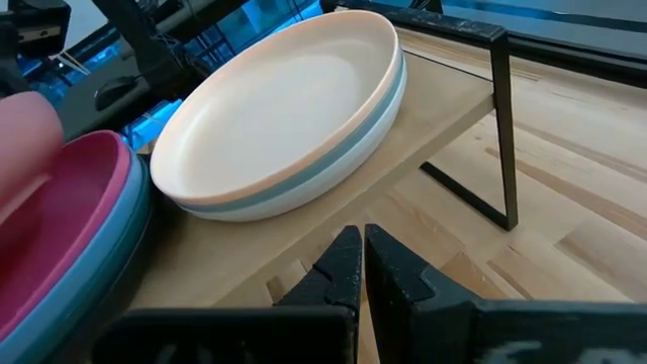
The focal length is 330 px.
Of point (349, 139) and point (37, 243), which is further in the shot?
point (37, 243)

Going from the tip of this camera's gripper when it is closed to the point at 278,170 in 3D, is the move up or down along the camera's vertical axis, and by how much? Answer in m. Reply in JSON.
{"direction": "up", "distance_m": 0.024}

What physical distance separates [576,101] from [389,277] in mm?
371

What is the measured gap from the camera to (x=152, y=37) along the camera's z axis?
0.51m

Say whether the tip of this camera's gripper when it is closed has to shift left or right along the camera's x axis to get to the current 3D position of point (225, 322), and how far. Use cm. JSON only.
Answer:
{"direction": "left", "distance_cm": 2.2}

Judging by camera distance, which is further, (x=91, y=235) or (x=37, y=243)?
(x=37, y=243)

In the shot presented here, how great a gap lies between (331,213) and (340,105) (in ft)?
0.26

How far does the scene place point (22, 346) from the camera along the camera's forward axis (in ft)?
0.46

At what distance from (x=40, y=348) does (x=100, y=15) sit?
3.20 meters

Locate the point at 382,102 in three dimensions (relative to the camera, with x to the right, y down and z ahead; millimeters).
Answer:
(27, -41, 172)

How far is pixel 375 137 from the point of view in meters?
0.18

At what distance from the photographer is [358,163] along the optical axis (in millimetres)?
180

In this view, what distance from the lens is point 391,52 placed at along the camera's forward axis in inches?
8.16

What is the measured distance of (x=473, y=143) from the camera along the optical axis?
0.36m

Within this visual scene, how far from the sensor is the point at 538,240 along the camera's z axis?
0.27 meters

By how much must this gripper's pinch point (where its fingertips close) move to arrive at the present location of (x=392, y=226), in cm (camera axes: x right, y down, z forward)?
(5.2, 2.7, 22.4)

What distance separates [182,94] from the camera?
22.42 inches

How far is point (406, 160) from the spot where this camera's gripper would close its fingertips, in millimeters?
83

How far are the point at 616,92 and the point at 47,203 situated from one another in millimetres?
515

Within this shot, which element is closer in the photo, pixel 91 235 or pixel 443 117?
pixel 91 235

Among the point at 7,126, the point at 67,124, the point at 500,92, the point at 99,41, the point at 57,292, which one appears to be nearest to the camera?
the point at 57,292

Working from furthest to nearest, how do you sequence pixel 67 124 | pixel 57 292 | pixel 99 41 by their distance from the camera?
pixel 99 41 > pixel 67 124 > pixel 57 292

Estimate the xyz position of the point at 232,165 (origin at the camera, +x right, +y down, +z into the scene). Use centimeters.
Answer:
(-6.8, -1.1, 22.5)

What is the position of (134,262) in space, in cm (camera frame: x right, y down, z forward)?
(-11.1, 4.5, 18.4)

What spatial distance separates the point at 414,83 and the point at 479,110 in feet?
0.16

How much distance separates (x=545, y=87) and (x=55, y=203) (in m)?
0.48

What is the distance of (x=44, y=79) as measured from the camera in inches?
106.26
